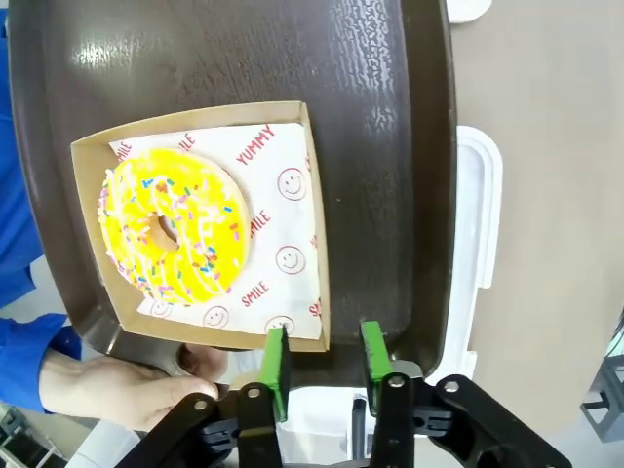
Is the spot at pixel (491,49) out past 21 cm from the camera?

Yep.

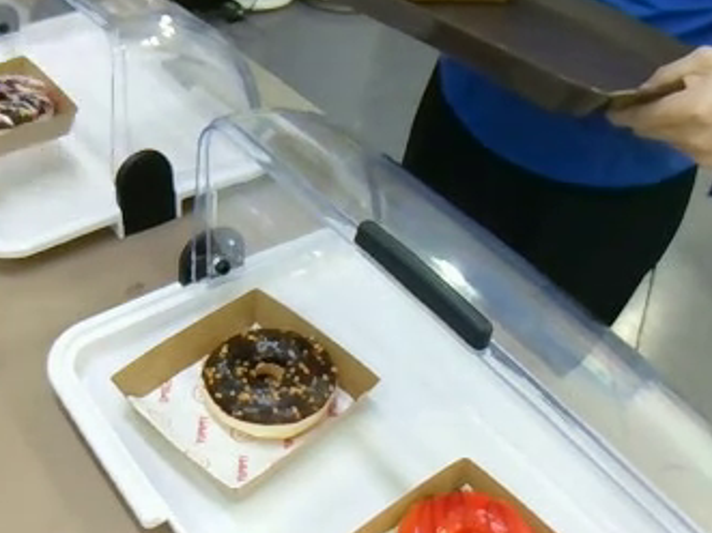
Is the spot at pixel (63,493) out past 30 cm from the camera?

Yep.

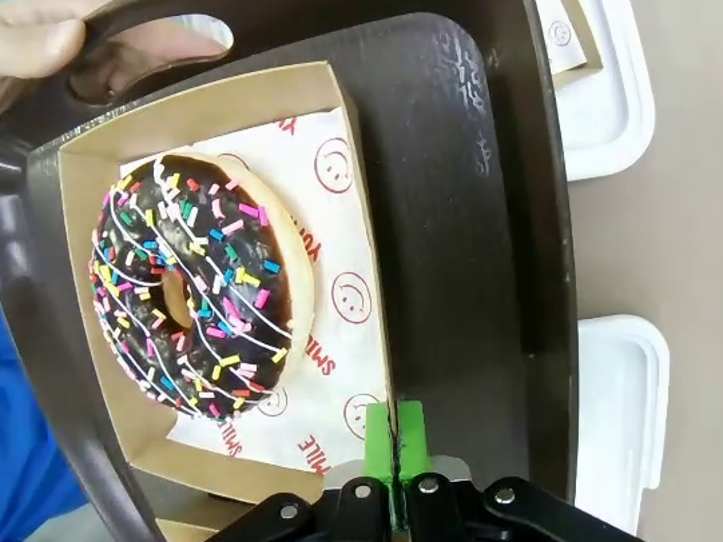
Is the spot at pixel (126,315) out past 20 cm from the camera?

Nope.

